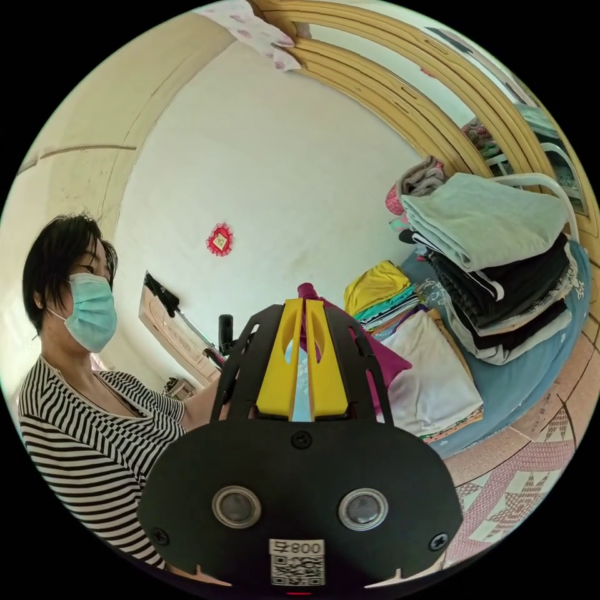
Distance of the spot at pixel x=315, y=167 from the lens?
1.16 m or so.
Looking at this photo, what's the depth of the spot at pixel x=212, y=247?
It's about 1.65 m away.
Which object, the spot at pixel x=352, y=152 or the spot at pixel x=146, y=350, has more distance to the camera?
The spot at pixel x=146, y=350, it's more distant.
